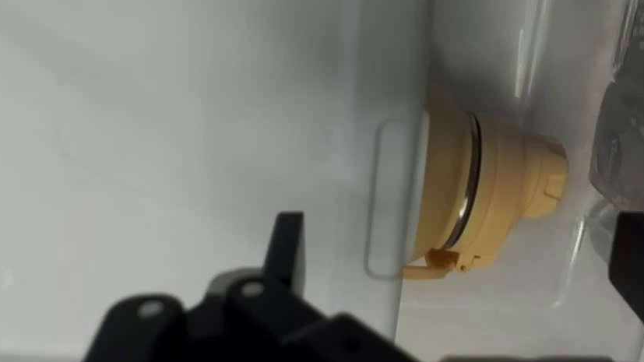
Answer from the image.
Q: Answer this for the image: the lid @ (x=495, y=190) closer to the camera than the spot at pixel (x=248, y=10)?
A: Nope
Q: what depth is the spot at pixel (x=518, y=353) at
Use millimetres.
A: 335 millimetres
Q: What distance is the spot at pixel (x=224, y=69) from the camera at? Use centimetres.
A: 17.6 centimetres
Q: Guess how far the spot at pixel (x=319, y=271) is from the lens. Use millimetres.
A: 200 millimetres
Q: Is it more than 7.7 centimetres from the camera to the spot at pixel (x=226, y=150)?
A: Yep
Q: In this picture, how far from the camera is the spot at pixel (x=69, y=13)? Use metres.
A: 0.172 metres
